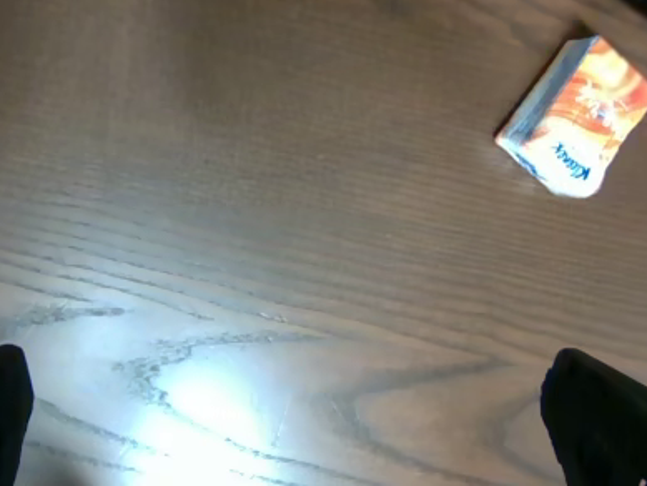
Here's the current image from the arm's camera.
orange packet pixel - x=579, y=117
